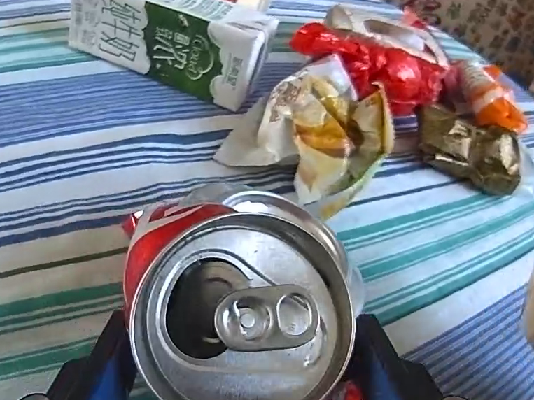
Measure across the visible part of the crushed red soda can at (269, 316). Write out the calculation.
Physical size ≈ 5.9 cm
Opposite edges: (127, 318), (355, 316)
Size in pixels = √((355 − 127)² + (318 − 316)²) = 228 px
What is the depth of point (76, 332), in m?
0.14
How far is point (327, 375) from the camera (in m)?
0.10
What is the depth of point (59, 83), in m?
0.23
